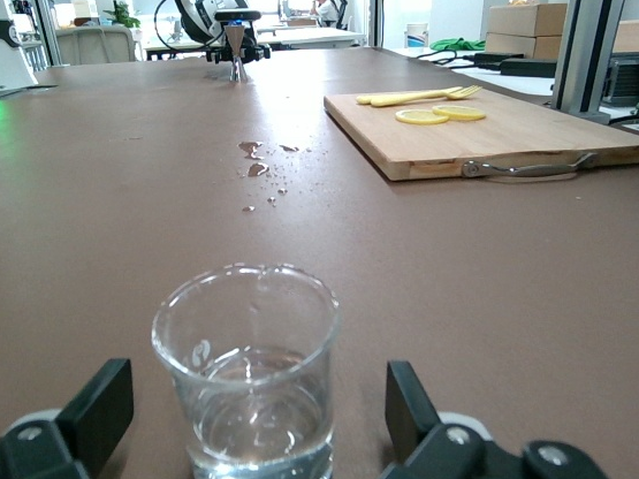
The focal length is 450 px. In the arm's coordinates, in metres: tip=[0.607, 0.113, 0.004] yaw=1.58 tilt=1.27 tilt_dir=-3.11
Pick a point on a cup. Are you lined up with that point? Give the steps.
Cup: at (242, 337)
Where the gripper would land if it went straight down: (266, 394)
Error right in the image ≈ -0.011 m
Error up in the image ≈ 0.027 m
Image right, in the arm's axes = (cos(yaw), sin(yaw)) = (cos(1.58), sin(1.58)) = (-0.009, 1.000)
Image up, in the arm's axes = (-sin(yaw), cos(yaw)) = (-1.000, -0.009)
Move = error right · image right + error up · image up = -0.011 · (-0.009, 1.000) + 0.027 · (-1.000, -0.009) = (-0.027, -0.011) m
Target = tip + move = (0.607, 0.113) + (-0.027, -0.011) = (0.580, 0.102) m
Length of the move = √((-0.027)² + (-0.011)²) = 0.029 m
Lined up (within 0.02 m)? 0.029 ≥ 0.02, so no
